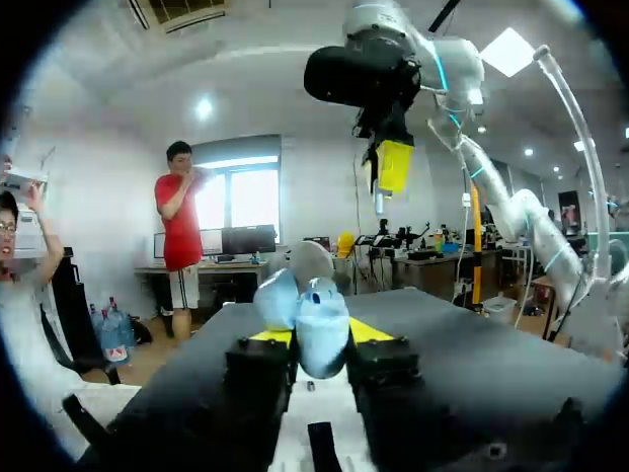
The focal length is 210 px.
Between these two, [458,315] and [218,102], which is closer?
[458,315]

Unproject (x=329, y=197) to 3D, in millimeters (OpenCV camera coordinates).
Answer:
(203, -525, 2834)

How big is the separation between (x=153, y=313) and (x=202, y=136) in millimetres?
2571

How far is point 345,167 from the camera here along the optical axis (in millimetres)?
2853

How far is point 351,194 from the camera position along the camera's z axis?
284.2cm

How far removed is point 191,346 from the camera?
342 mm

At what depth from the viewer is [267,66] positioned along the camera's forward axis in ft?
5.710

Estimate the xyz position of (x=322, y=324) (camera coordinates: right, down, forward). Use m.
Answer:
(0.003, 0.039, 0.088)

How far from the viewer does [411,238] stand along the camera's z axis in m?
1.783

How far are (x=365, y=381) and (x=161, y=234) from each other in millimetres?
3011

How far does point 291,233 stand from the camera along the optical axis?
2.795m

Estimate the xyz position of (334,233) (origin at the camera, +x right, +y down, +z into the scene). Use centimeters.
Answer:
(26.7, -3.4, 281.1)

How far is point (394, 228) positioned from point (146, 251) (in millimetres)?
3417

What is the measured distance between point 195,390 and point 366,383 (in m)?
0.293

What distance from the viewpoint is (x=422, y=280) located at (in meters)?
1.389

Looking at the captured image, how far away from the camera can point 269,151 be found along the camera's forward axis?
9.137ft

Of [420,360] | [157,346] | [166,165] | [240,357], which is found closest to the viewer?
[240,357]

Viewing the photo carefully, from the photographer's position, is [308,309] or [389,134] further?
[389,134]

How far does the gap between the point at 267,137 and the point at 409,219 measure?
7.679 feet

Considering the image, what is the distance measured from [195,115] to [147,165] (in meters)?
0.988

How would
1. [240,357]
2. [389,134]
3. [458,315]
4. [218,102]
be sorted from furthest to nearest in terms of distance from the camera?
1. [218,102]
2. [458,315]
3. [389,134]
4. [240,357]

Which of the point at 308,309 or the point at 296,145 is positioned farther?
the point at 296,145

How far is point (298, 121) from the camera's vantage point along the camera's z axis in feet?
8.819
